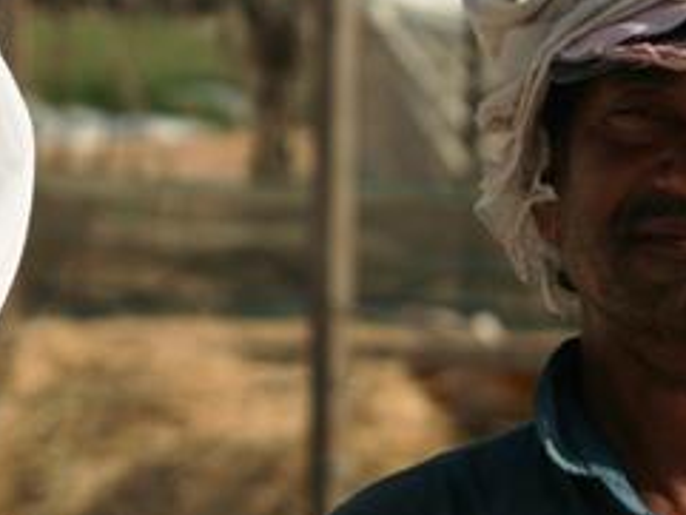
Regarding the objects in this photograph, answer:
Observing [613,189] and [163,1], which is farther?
[163,1]

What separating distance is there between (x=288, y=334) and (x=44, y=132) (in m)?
5.61

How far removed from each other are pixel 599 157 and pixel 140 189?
10975 millimetres

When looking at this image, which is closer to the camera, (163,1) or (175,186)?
(175,186)

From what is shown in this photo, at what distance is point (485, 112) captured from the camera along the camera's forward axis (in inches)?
117

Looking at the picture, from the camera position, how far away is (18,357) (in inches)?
385

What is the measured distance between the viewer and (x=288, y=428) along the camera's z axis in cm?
897

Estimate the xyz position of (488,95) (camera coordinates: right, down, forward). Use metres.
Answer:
(0.14, -0.15, 2.97)

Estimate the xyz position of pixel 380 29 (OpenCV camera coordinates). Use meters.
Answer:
(0.21, -1.26, 17.59)

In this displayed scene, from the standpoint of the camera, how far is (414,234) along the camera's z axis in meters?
13.2

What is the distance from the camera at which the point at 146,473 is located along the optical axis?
8752 millimetres

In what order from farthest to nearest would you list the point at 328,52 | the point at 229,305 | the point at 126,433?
the point at 229,305
the point at 126,433
the point at 328,52

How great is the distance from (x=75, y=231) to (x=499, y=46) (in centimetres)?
1049

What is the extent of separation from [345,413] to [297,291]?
573 centimetres

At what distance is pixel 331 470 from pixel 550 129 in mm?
4779

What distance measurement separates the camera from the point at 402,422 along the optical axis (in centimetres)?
891

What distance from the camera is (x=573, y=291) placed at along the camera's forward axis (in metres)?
3.04

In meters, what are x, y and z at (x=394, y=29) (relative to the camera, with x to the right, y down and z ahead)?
(0.28, -1.26, 17.61)

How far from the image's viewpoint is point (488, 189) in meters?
3.00

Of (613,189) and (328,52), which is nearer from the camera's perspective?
(613,189)

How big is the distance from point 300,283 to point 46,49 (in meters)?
16.7

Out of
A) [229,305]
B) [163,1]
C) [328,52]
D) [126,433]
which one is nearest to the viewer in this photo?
[328,52]

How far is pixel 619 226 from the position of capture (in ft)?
9.19
